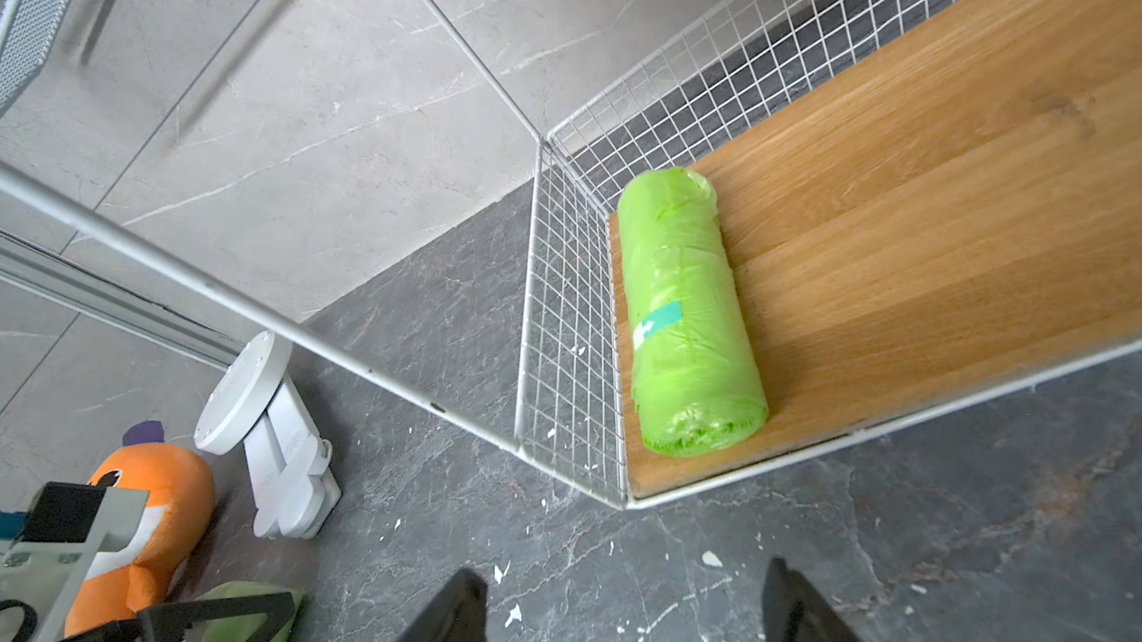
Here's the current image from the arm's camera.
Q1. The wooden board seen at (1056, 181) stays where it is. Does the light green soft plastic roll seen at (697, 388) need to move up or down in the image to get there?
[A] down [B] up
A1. [B]

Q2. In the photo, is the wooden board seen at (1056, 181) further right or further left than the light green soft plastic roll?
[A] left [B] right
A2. [B]

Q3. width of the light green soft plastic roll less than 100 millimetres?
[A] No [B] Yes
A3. [B]

